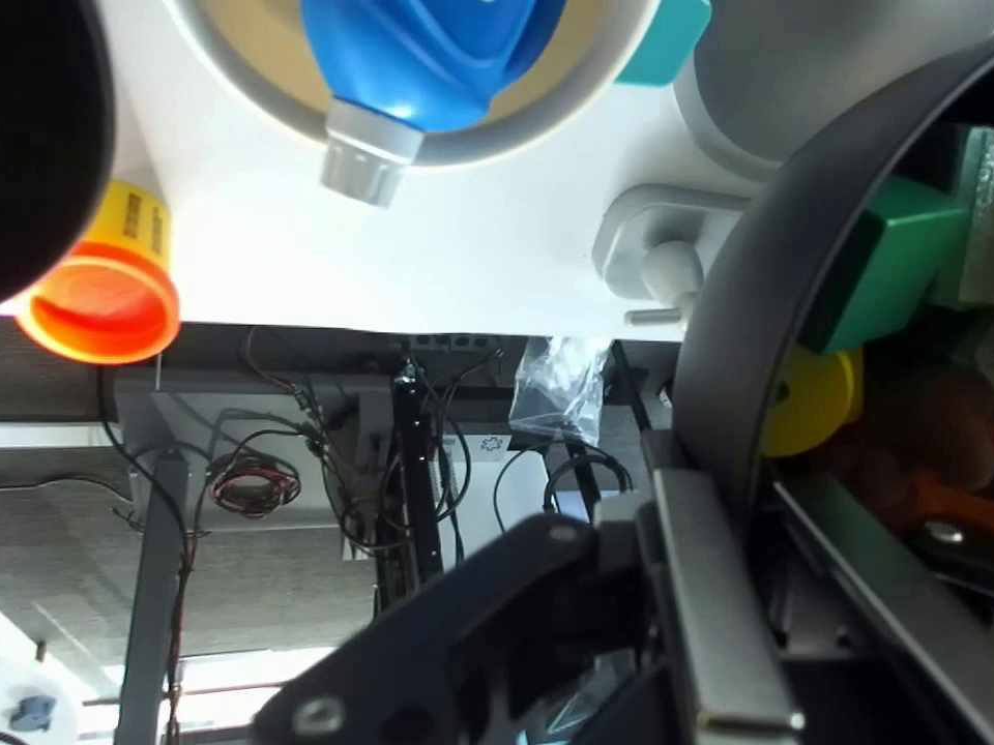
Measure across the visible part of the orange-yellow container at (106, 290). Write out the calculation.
Physical size ≈ 6.0 cm
Edges: (67, 357), (169, 225)
Apparent size = √((169 - 67)² + (357 - 225)²) = 167 px
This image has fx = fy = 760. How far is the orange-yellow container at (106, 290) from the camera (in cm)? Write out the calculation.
Distance = focal length · physical size / apparent size = 760 · 6.0 / 167 = 27.3 cm
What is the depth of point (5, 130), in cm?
21.5
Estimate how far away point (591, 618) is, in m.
0.12
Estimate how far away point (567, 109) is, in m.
0.21
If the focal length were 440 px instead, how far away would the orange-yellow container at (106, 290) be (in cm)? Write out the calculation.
Distance = focal length · physical size / apparent size = 440 · 6.0 / 167 = 15.8 cm
